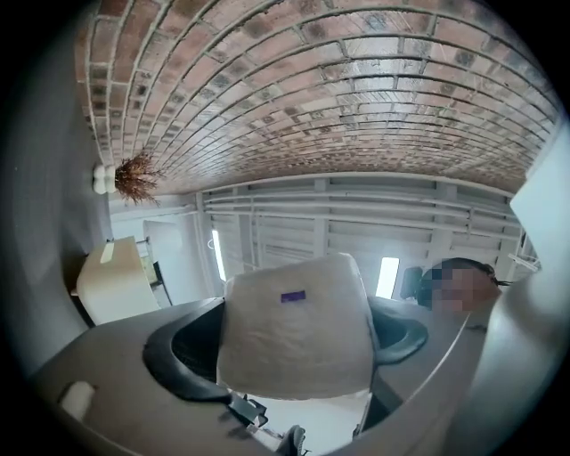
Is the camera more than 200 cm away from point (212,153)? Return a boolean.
False

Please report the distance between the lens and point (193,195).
~294.0 cm

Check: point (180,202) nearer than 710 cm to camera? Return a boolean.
True

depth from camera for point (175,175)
~106.6 cm

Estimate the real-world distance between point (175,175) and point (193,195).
~226.1 cm

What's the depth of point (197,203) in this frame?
~279.6 cm

